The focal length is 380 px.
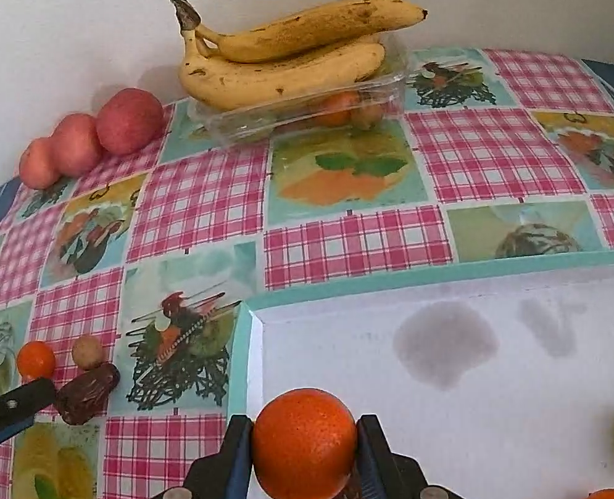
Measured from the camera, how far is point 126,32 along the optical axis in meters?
0.360

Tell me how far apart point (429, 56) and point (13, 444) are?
55.9 cm

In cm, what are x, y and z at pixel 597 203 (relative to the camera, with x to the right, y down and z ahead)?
(21.1, -4.7, 22.0)

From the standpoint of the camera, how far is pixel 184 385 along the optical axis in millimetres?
220

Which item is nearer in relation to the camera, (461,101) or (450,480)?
(450,480)

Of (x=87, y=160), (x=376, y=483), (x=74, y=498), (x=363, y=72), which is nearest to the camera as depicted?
(x=376, y=483)

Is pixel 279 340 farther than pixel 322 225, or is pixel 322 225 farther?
pixel 322 225

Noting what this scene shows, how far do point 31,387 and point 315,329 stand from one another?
17.6 centimetres

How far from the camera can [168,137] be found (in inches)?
15.38

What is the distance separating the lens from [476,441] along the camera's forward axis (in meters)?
0.162

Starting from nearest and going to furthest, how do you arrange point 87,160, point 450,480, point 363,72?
point 450,480
point 363,72
point 87,160

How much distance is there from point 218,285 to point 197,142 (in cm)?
18.4

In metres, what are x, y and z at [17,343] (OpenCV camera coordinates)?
(-0.281, 0.075, 0.281)

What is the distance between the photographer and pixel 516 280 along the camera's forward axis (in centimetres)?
20.1

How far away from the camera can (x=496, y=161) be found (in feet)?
0.847

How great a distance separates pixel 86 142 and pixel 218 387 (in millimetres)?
335

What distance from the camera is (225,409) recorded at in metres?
0.205

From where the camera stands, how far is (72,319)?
276 mm

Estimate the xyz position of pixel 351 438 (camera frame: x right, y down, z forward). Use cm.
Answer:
(1.3, 5.3, 9.8)

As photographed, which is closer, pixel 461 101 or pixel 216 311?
pixel 216 311

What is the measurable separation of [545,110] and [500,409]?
0.938 ft

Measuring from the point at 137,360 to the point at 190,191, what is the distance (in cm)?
14.9

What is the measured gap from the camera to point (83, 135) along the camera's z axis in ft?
1.221
